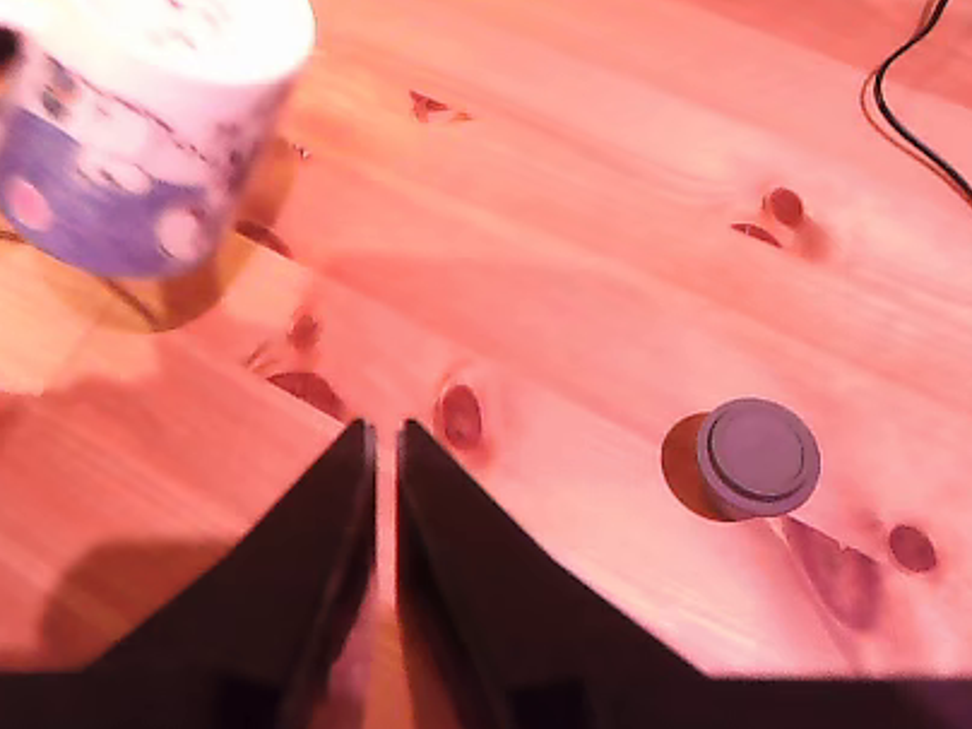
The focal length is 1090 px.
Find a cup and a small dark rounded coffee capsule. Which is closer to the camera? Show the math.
Cup: at (167, 25), depth ≈ 28.4 cm
Small dark rounded coffee capsule: at (761, 458), depth ≈ 33.5 cm
Depths: 28.4 < 33.5
Answer: cup
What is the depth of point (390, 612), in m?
0.36
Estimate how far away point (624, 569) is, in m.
0.36
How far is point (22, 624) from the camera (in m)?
0.37
